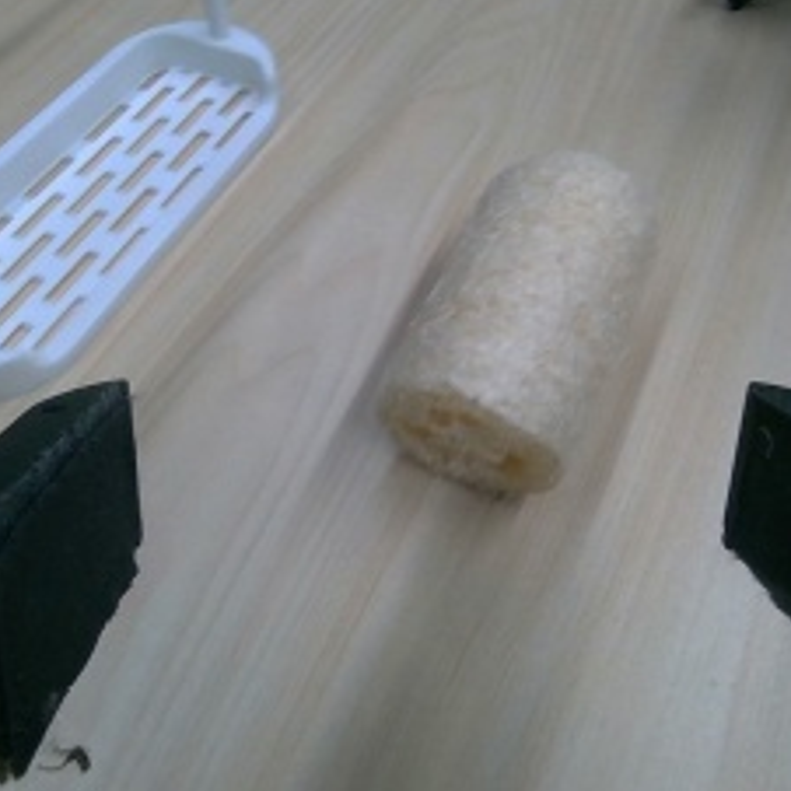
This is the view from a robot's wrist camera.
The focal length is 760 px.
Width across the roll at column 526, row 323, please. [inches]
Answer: around 2in
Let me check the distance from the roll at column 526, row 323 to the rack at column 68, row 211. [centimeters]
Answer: around 16cm
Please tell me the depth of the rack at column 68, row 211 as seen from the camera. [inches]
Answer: around 10in
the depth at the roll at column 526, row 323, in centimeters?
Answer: around 17cm
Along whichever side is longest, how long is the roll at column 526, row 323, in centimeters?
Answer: around 9cm
